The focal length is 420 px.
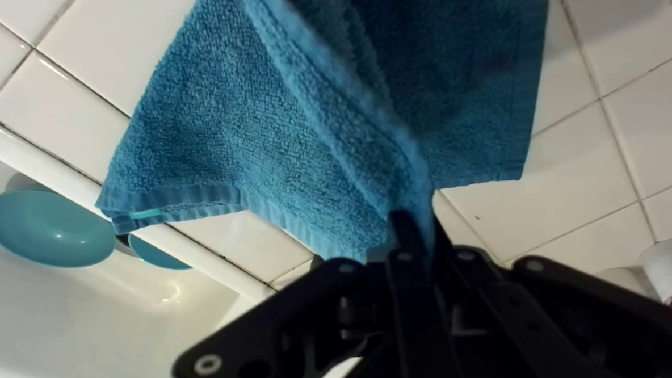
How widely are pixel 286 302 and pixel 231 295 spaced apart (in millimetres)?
556

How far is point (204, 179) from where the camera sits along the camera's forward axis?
22.3cm

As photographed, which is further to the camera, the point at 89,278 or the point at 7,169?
the point at 89,278

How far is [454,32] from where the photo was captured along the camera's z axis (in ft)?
0.691

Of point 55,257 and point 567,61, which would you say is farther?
point 55,257

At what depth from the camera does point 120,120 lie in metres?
0.242

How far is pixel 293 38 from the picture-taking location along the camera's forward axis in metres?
0.149

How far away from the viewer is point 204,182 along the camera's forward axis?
0.738 feet

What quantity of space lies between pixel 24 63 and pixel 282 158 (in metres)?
0.143

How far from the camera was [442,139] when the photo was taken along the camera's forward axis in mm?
257

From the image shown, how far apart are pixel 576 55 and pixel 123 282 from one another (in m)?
0.662

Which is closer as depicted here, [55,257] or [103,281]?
[55,257]

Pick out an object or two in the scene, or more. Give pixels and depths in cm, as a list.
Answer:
- towel (280, 128): 20.0 cm
- sink (87, 311): 61.8 cm
- teal bowl (47, 227): 53.7 cm

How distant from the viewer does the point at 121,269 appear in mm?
633

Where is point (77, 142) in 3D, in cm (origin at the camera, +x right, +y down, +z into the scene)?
(-15.5, -2.8, 25.1)

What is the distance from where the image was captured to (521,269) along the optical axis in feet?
0.392

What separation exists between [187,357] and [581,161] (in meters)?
0.285

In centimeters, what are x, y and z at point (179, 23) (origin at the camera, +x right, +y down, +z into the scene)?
(-7.7, -8.2, 20.6)
